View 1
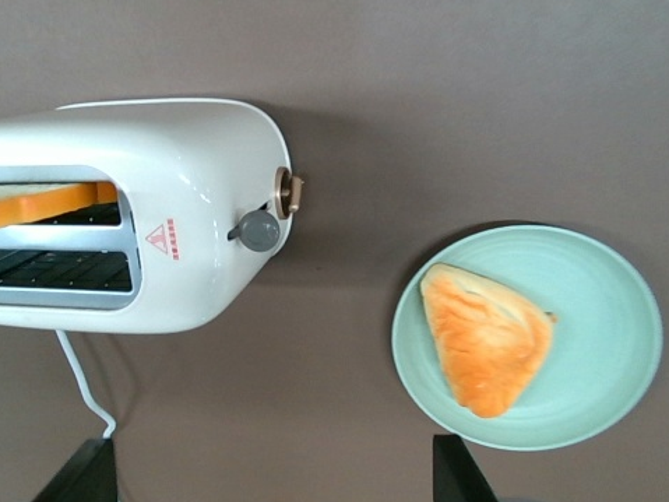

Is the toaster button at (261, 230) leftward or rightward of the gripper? left
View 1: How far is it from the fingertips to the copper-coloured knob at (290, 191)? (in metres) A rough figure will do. approximately 0.27 m
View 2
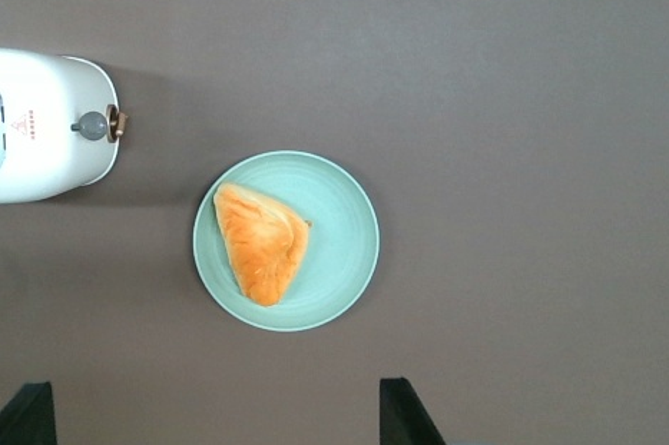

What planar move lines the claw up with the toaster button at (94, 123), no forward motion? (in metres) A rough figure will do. left 0.13 m / up 0.07 m
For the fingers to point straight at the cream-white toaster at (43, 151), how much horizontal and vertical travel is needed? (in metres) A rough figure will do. left 0.17 m / up 0.04 m
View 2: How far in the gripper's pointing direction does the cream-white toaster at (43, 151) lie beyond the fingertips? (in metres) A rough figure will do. approximately 0.30 m
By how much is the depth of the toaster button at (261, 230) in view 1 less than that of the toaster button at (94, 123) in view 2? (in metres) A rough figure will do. 0.16 m
